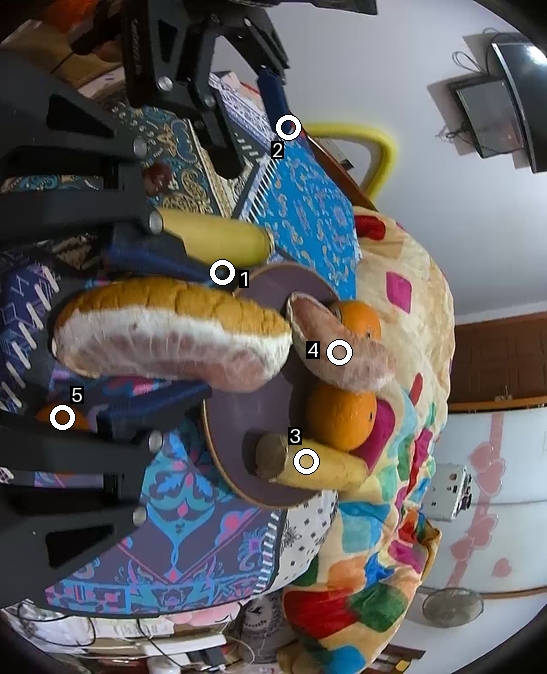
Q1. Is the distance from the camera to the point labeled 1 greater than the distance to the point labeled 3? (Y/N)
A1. Y.

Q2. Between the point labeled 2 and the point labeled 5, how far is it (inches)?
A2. 9.2 inches

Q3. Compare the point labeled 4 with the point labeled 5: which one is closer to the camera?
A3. the point labeled 5

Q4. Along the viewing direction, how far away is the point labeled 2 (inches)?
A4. The point labeled 2 sits about 6.2 inches away.

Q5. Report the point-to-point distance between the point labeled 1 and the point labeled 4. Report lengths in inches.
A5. 3.9 inches or so.

